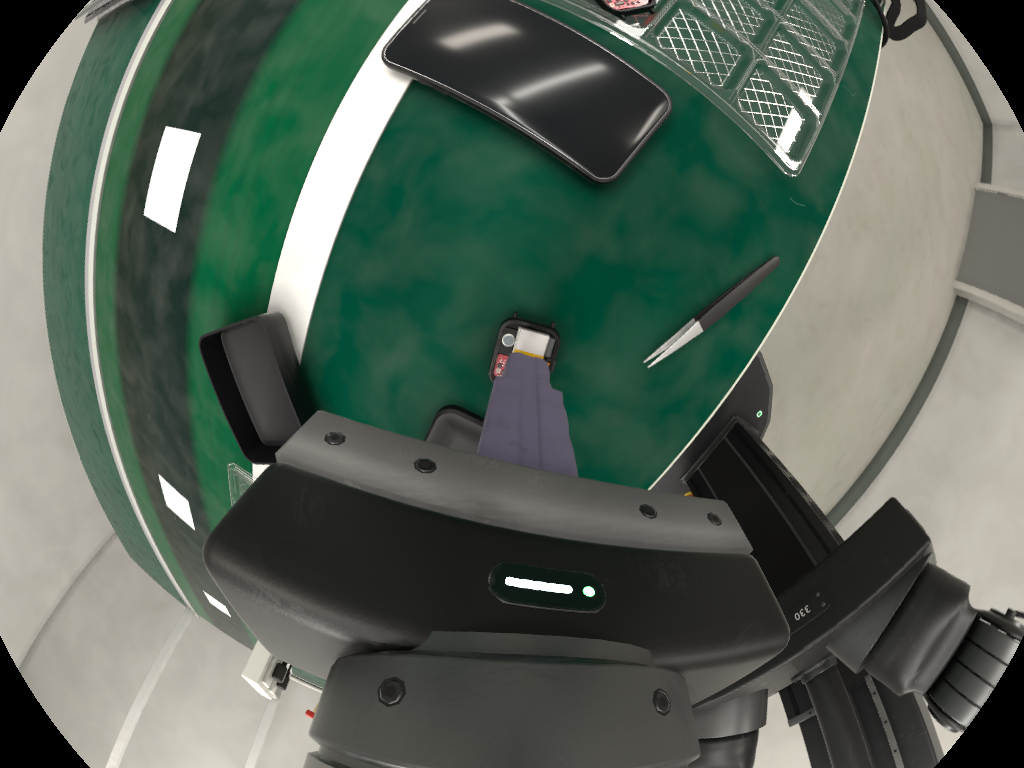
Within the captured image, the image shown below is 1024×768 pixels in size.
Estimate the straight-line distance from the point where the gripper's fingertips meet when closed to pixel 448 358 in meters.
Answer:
0.05

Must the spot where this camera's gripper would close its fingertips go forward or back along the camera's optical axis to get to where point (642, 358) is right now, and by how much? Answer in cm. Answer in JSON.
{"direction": "forward", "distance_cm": 2.1}

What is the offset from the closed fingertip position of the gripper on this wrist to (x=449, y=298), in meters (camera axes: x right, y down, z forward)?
(-0.043, -0.046, 0.011)

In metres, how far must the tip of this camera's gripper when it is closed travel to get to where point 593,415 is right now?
0.07

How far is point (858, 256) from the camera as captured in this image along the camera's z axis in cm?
76.0

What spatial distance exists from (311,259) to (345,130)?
3.36 inches

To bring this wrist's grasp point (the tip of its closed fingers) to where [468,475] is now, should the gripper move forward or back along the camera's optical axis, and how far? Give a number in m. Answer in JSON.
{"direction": "back", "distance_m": 0.117}

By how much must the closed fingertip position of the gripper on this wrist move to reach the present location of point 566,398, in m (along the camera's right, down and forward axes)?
(0.029, 0.014, 0.034)

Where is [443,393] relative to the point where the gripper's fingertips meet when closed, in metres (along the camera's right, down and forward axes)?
(-0.051, 0.011, 0.037)

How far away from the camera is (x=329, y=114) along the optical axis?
0.15m

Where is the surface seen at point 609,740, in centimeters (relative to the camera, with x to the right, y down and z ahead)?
(1.0, 3.7, 2.1)

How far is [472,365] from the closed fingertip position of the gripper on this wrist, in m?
0.04

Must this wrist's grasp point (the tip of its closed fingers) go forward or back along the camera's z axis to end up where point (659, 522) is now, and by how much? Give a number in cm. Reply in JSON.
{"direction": "back", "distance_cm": 11.8}

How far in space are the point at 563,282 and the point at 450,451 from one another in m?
0.14

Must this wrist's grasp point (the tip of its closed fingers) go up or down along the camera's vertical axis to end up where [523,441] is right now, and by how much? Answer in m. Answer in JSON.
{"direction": "down", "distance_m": 0.022}

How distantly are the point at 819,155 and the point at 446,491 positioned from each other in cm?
30.2

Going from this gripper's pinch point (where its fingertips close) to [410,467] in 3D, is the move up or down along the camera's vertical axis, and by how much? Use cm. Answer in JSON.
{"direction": "down", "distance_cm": 2.1}

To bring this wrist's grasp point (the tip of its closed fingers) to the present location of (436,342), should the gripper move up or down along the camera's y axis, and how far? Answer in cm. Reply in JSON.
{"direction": "up", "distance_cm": 2.1}

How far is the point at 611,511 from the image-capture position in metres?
0.07

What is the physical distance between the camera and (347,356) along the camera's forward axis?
8.43 inches
